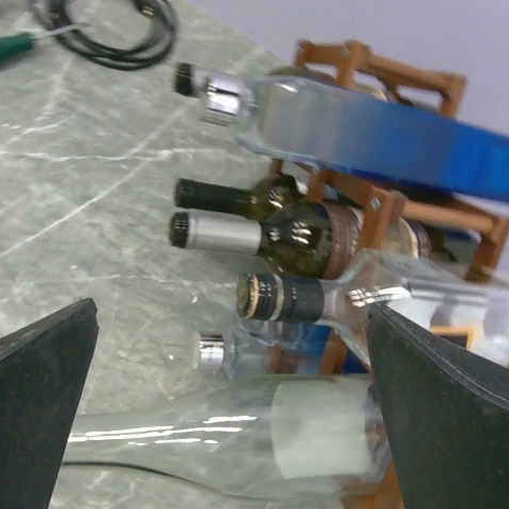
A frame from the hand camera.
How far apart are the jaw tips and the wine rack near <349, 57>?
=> ~329 millimeters.
